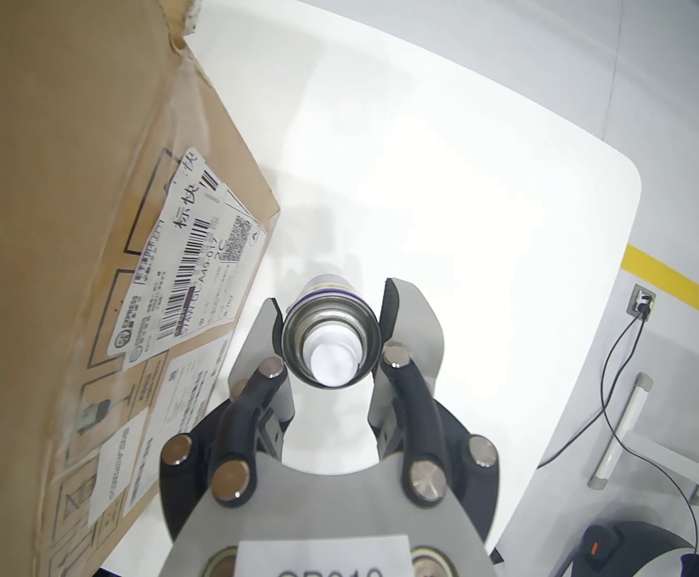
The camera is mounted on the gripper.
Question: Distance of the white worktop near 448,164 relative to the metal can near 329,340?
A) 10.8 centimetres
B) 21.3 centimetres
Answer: B)

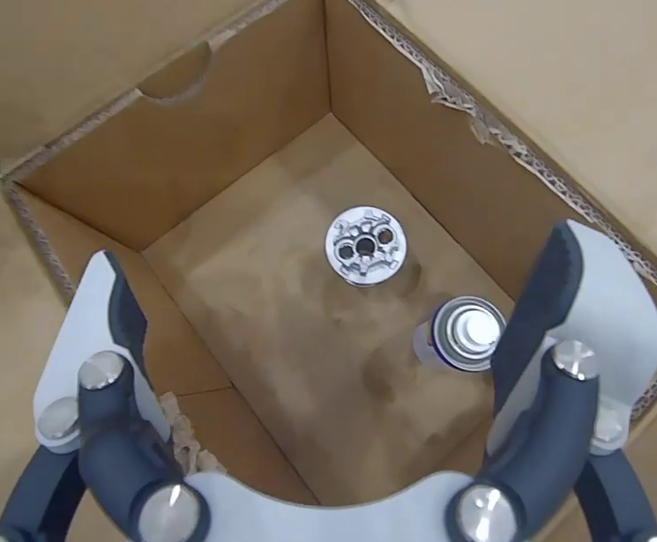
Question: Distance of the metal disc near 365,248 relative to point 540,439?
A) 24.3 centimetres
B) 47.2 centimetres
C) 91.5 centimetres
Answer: A)

